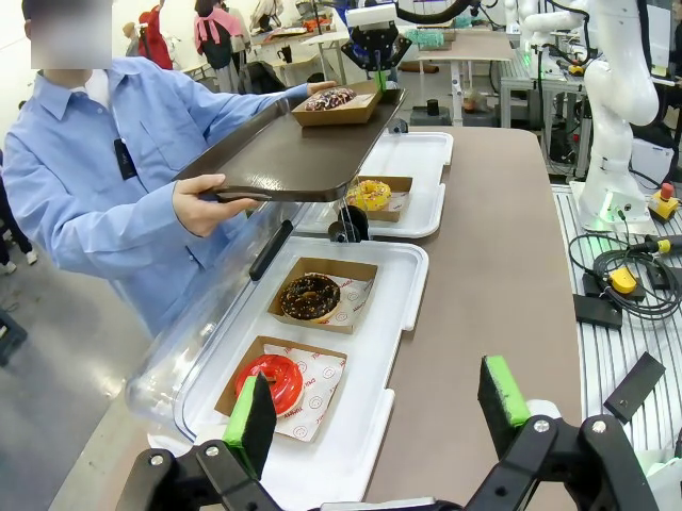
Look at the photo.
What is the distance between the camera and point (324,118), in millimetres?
I'd estimate 631 millimetres.
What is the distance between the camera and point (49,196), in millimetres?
I'd estimate 461 millimetres.
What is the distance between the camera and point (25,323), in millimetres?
I'd estimate 2171 millimetres.
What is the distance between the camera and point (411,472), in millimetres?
I'd estimate 393 millimetres.
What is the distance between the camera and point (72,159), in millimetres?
I'd estimate 502 millimetres.
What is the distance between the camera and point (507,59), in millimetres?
I'd estimate 1899 millimetres.
